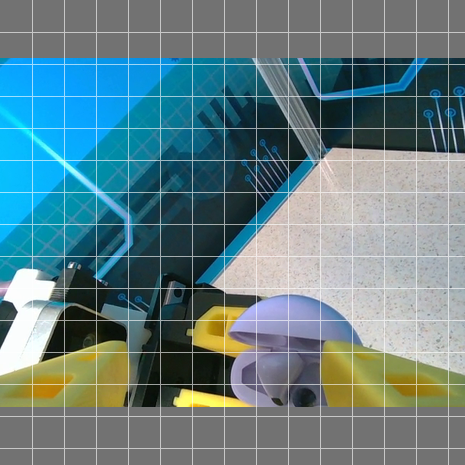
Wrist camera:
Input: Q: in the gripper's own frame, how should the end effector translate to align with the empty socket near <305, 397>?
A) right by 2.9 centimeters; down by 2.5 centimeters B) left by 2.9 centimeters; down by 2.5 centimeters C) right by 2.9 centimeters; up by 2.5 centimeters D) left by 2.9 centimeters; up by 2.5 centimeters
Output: A)
